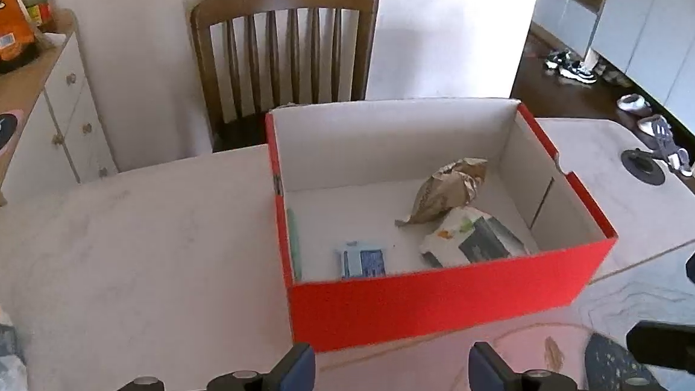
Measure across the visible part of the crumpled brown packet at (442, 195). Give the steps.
Actual size ≈ 4.2 cm
Opposite edges: (432, 174), (450, 209)
Size in the image = √((450 − 432)² + (209 − 174)²) = 39 px
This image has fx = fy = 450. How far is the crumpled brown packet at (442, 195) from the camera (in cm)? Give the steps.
Depth = focal length × actual size ÷ size in the image = 450 × 4.2 ÷ 39 = 48.5 cm
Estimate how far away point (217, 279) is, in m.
0.429
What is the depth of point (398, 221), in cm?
49.6
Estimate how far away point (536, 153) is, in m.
0.471
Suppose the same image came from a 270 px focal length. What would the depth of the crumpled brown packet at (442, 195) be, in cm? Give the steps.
Depth = focal length × actual size ÷ size in the image = 270 × 4.2 ÷ 39 = 29.1 cm
